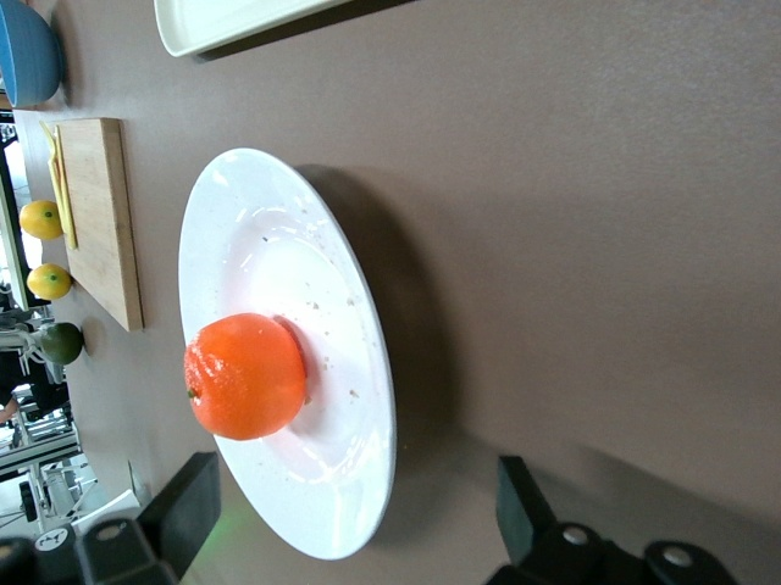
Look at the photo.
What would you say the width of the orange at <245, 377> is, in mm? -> Roughly 63 mm
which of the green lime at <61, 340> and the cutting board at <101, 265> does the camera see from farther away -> The green lime
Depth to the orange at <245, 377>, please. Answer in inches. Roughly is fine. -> Roughly 10 in
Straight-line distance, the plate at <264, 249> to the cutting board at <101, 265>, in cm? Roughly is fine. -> Roughly 43 cm
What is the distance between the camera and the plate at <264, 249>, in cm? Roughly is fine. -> Roughly 28 cm
